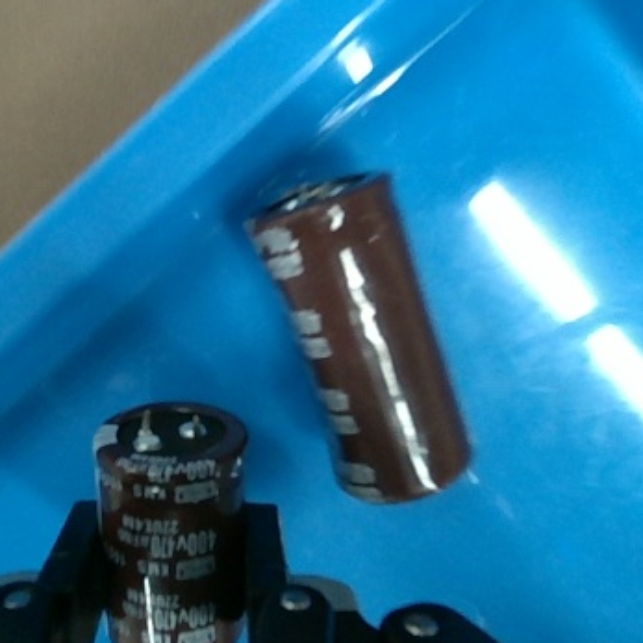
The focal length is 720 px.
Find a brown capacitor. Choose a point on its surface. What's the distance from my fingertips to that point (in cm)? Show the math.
Where the fingertips would meet: pixel (173, 570), depth ≈ 16.4 cm
Brown capacitor: pixel (171, 536), depth ≈ 13.1 cm
Forward = object depth - fingertip depth = 13.1 - 16.4 = -3.3 cm
Right of the fingertips ≈ 0.2 cm
Down from the fingertips ≈ -1.9 cm
Distance = sqrt(forward^2 + right^2 + down^2) = sqrt((-3.3)^2 + 0.2^2 + (-1.9)^2) = 3.8 cm
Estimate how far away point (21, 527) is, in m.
0.18
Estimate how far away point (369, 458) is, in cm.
14.0
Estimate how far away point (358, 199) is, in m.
0.13
